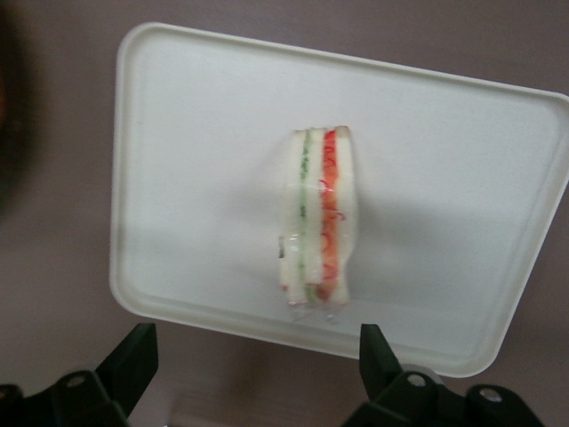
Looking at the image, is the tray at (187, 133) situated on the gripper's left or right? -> left
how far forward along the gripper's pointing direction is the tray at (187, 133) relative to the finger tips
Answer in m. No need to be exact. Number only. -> 0.16
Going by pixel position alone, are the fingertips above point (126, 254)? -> no
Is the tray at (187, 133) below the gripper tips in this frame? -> no
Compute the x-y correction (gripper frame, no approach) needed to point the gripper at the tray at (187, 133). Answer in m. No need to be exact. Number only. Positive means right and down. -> (-0.08, -0.10)
